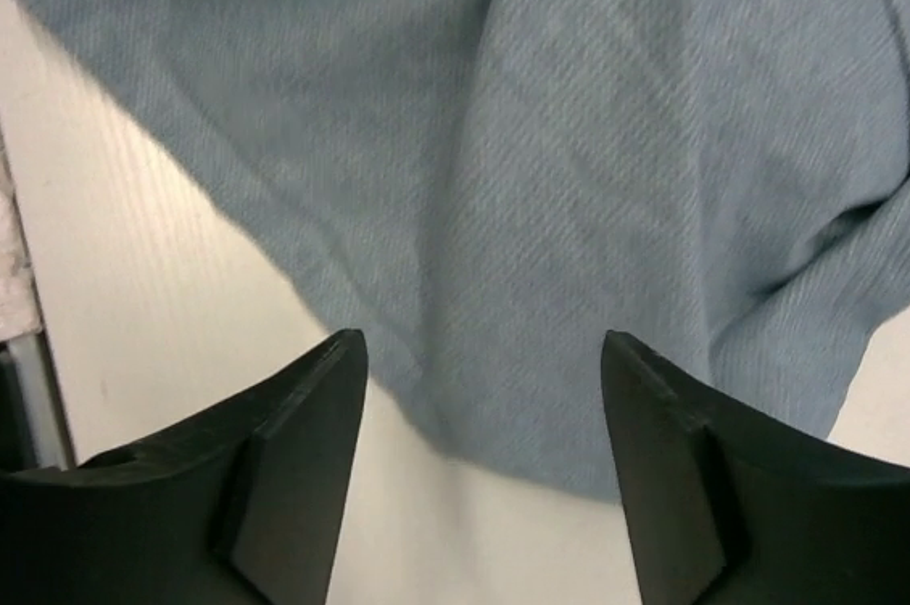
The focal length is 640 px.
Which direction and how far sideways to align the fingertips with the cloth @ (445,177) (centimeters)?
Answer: left by 1.6 centimeters
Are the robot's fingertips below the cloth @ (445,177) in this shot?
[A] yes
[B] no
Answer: [A] yes
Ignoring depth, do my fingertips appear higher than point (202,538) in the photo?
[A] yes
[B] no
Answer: [A] yes
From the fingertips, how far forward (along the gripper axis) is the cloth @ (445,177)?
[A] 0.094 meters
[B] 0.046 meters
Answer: [A] 0.094 meters
